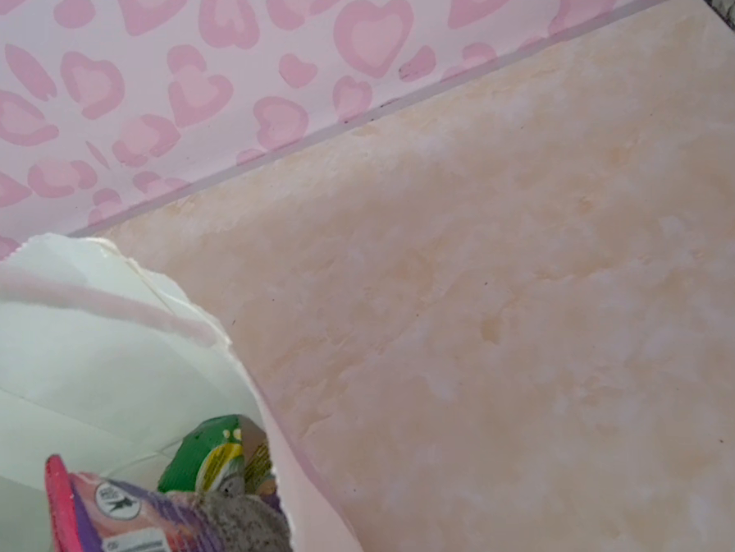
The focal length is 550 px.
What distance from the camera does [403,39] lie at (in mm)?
535

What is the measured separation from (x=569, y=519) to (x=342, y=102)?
411 mm

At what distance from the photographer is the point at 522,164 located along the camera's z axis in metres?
0.463

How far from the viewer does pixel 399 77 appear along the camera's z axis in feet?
1.844

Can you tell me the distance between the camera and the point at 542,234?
423mm

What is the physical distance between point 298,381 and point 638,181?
28.2 cm

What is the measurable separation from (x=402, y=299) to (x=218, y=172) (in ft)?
0.947

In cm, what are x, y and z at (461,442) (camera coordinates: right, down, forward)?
(5.7, 10.0, 35.5)

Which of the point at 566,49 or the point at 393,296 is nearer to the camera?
the point at 393,296

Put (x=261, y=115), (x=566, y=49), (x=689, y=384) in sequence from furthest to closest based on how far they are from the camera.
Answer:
(x=261, y=115) > (x=566, y=49) > (x=689, y=384)

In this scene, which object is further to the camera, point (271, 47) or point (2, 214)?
point (2, 214)

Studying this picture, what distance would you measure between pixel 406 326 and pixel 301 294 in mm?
97

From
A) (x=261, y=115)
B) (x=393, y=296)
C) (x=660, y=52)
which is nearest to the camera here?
(x=393, y=296)

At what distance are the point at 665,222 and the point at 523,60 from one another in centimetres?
20.5

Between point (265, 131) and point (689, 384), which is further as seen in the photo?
point (265, 131)

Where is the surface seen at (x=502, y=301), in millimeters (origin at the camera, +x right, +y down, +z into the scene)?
(92, 18, 402)

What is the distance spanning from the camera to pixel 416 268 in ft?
1.440

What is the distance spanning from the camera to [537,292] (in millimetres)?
399

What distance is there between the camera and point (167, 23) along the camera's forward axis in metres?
0.479

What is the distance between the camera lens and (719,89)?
44.8cm

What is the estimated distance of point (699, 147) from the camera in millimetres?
426

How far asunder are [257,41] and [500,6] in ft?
0.738

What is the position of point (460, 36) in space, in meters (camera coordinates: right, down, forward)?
(0.084, -0.210, 0.544)
